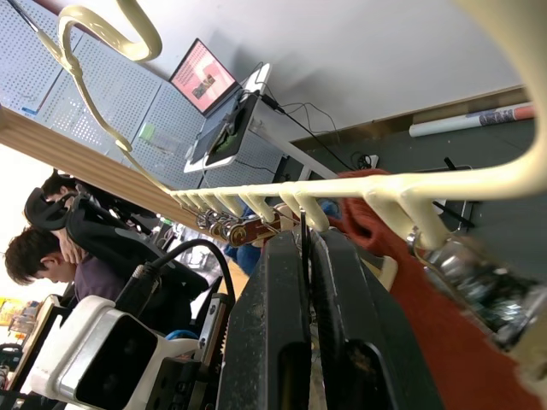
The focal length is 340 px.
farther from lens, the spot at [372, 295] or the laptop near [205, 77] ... the laptop near [205, 77]
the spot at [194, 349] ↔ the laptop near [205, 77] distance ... 1.366 meters
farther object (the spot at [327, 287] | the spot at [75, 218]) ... the spot at [75, 218]
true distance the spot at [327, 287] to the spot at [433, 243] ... 0.033 meters
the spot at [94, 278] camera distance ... 1.234 meters
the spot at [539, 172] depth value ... 0.068 meters
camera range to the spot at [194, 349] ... 0.205 meters
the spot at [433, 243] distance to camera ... 0.084 meters
